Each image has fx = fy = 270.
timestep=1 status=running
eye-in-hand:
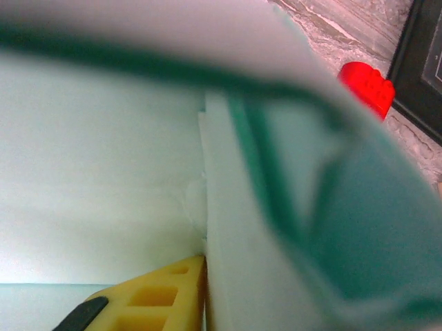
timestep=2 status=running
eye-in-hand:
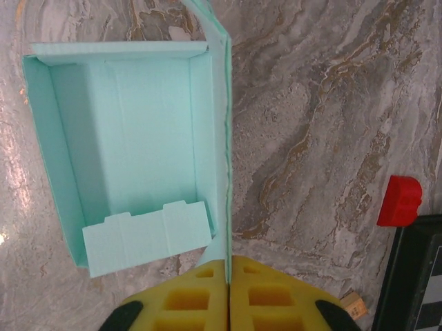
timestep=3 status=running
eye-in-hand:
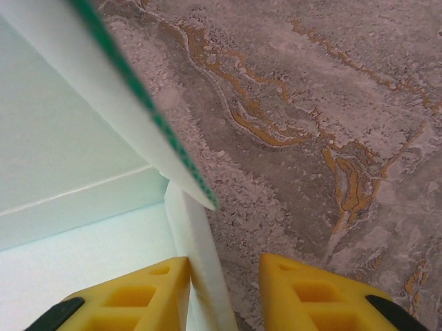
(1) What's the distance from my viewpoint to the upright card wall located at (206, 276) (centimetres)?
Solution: Maybe 8.4 centimetres.
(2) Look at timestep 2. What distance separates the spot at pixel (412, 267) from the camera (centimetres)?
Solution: Estimated at 32.3 centimetres.
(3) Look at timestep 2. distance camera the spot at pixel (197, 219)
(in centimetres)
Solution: I'd say 22.9 centimetres.
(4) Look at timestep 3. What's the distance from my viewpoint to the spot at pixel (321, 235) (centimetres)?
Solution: Roughly 11.0 centimetres.
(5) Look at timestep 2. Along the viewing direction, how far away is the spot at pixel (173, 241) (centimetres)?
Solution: Looks like 22.0 centimetres.
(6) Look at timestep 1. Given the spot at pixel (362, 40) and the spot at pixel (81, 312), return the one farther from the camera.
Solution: The spot at pixel (362, 40) is the farther one.
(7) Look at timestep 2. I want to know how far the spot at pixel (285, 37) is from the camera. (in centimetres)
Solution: The camera is 24.1 centimetres from the spot at pixel (285, 37).
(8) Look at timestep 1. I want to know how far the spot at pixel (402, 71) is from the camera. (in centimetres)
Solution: Close to 27.4 centimetres.
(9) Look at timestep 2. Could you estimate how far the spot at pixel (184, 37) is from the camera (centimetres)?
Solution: 22.1 centimetres or so.
